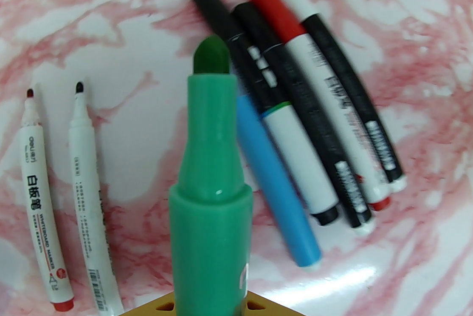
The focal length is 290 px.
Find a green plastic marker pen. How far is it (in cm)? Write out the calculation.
Pixel: (210, 198)
Opposite edges: (169, 206), (251, 206)
Span in pixels = 251 − 169 = 82 px
Real span ≈ 1.3 cm
Depth = focal length × real span ÷ span in pixels = 290 × 1.3 ÷ 82 = 4.6 cm
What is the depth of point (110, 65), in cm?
15.1
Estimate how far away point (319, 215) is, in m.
0.135
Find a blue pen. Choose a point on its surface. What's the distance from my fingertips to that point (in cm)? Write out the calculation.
Where the fingertips would meet: at (193, 291), depth ≈ 9.2 cm
Blue pen: at (263, 158), depth ≈ 13.6 cm
Forward = object depth − fingertip depth = 13.6 − 9.2 = 4.4 cm
Right of the fingertips ≈ 3.1 cm
Down from the fingertips ≈ -4.6 cm
Total distance = √(forward² + right² + down²) = √(4.4² + 3.1² + (-4.6)²) = 7.1 cm
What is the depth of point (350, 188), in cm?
13.5
